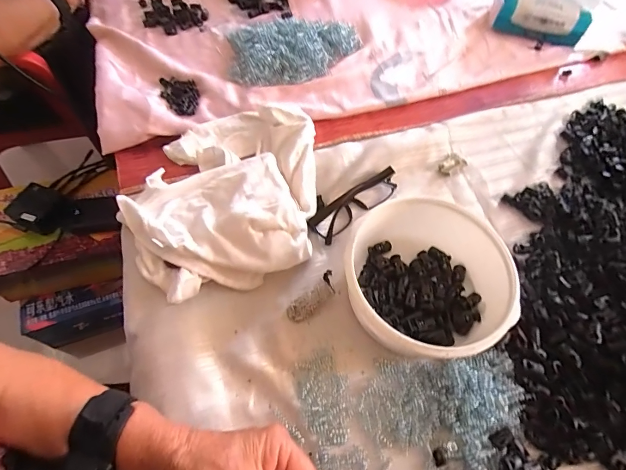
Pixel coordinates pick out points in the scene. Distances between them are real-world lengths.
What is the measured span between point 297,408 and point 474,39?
68.2cm

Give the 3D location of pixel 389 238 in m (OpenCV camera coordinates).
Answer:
(0.091, 0.005, 0.428)

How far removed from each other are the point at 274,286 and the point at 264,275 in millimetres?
16

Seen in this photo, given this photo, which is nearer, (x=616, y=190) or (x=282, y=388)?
(x=282, y=388)

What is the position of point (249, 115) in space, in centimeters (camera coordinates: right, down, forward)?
(-9.2, -17.4, 52.4)

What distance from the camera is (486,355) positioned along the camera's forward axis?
1.192ft

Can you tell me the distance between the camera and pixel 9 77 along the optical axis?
579mm

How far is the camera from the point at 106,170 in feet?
2.78

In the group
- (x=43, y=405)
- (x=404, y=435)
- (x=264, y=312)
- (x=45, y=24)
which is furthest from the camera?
(x=45, y=24)

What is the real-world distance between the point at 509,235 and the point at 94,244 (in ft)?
2.37

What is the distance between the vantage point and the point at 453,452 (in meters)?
0.33

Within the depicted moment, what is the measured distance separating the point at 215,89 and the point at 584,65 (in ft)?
2.10

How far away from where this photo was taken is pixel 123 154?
496 millimetres

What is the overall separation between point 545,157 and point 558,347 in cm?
28.5

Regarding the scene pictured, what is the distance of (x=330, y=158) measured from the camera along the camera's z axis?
483mm

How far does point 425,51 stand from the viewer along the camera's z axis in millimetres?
627

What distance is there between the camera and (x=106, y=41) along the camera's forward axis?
23.03 inches

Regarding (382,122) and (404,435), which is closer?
(404,435)

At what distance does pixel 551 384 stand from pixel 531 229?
187mm

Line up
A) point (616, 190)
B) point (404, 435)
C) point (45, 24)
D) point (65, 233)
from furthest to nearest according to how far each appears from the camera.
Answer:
1. point (65, 233)
2. point (45, 24)
3. point (616, 190)
4. point (404, 435)

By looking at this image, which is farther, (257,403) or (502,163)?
(502,163)

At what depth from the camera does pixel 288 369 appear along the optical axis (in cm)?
35.9

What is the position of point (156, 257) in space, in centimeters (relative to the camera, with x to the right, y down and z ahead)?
(-17.1, 2.5, 39.4)
